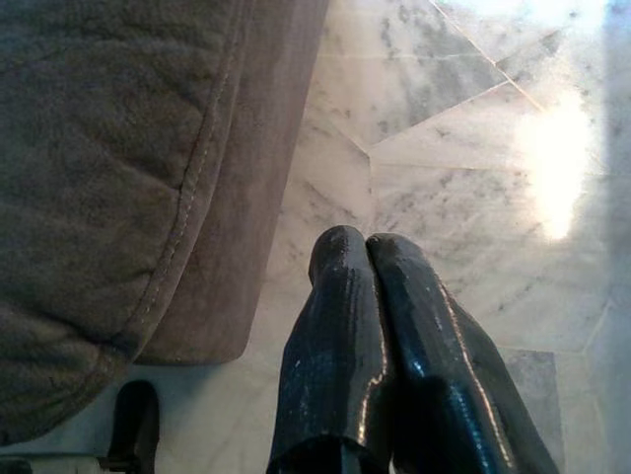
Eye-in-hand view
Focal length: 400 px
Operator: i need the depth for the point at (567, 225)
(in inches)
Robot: About 26.4 inches
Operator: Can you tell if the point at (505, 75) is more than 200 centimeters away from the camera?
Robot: Nope
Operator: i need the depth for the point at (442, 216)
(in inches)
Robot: About 27.3 inches
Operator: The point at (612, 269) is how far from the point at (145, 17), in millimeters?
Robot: About 752 millimeters
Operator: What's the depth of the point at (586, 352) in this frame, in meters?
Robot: About 0.614 meters
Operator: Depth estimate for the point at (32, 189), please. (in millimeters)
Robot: About 143 millimeters
